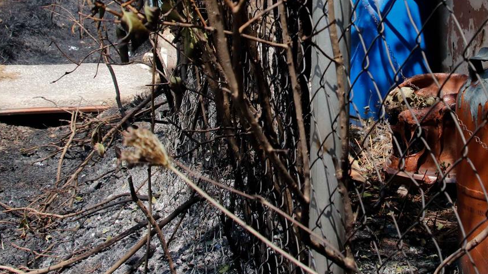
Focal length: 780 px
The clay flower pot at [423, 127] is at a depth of 193 cm.
